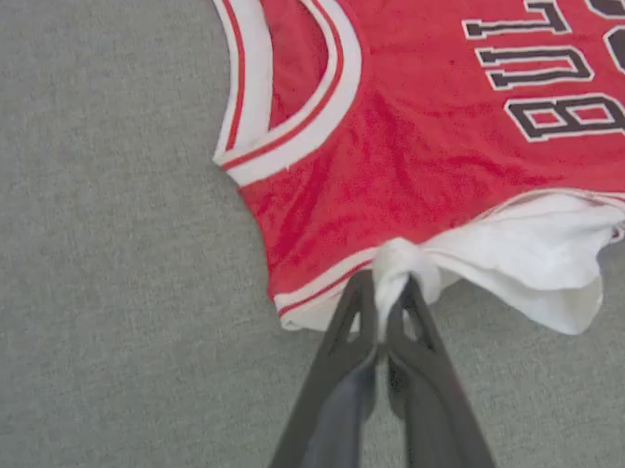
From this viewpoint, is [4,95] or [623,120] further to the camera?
[4,95]

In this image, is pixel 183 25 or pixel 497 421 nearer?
pixel 497 421

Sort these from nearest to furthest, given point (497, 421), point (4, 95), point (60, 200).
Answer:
point (497, 421), point (60, 200), point (4, 95)

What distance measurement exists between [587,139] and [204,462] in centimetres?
24.2

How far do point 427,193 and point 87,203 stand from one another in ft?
0.532

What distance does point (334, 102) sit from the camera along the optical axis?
232 mm

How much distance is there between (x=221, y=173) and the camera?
0.227 m

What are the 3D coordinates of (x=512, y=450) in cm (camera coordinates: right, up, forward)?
(8.9, -9.7, 18.9)

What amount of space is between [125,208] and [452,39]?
0.632 ft

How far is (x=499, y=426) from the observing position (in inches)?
7.52

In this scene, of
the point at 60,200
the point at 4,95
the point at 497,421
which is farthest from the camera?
the point at 4,95

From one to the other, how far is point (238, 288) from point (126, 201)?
0.069 metres

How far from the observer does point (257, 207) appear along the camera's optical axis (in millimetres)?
219

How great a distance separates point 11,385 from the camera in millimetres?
202

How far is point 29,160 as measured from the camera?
235mm

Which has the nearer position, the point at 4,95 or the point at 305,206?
the point at 305,206

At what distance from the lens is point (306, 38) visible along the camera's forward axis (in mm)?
249

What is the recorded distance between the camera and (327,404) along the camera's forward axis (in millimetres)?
69

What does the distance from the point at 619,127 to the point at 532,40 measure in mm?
69

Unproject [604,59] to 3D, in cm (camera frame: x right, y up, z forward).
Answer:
(16.6, 10.0, 24.2)

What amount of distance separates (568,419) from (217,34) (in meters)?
0.263

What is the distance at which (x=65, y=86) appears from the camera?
249 millimetres

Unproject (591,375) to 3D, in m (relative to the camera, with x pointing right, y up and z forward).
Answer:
(0.131, -0.066, 0.196)
